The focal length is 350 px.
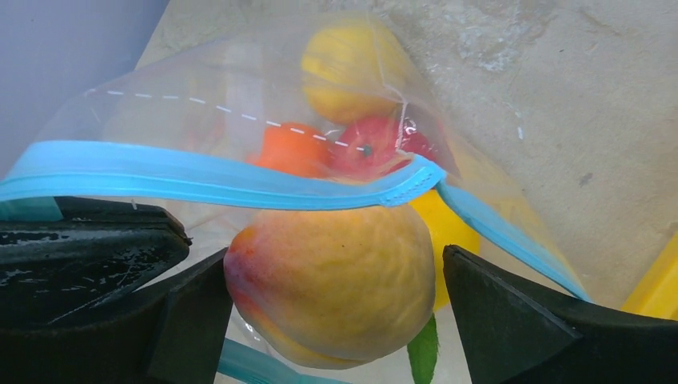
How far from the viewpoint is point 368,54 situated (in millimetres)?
294

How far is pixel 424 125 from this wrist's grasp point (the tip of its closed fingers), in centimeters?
16.0

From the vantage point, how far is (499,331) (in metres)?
0.098

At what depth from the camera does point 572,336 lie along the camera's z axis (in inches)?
2.63

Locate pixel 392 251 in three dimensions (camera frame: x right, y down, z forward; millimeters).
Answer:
(15, 17, 111)

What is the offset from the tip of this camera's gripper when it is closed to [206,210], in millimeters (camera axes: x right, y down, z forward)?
(-141, -13, 209)

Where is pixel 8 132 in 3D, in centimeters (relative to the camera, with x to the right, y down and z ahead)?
(-38.2, -7.3, 38.9)

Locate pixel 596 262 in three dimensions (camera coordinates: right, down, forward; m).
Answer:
(0.165, 0.043, 0.227)

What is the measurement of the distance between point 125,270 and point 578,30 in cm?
30.4

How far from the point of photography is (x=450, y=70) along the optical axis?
0.276 metres

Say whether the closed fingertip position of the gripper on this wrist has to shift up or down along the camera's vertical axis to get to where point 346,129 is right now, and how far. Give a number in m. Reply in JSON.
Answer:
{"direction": "up", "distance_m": 0.080}

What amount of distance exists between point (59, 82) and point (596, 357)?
1.744 feet

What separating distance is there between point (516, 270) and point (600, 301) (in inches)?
2.06

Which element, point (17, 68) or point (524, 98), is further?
point (17, 68)

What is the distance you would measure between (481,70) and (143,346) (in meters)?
0.275

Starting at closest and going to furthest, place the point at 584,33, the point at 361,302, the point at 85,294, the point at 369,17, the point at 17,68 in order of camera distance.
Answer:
1. the point at 85,294
2. the point at 361,302
3. the point at 584,33
4. the point at 369,17
5. the point at 17,68

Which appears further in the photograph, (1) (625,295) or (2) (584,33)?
(2) (584,33)

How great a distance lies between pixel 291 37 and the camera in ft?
1.093

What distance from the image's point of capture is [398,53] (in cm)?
29.1

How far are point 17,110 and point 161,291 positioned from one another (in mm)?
447

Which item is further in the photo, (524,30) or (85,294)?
(524,30)

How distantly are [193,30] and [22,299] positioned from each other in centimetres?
39.5

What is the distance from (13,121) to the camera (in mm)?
388

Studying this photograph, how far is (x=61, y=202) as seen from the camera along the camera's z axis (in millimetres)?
82

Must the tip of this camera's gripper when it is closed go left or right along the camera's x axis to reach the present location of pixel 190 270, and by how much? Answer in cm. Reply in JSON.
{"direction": "left", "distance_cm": 4.9}

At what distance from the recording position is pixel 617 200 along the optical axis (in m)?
0.225

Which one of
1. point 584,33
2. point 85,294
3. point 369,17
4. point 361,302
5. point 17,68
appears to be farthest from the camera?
point 17,68
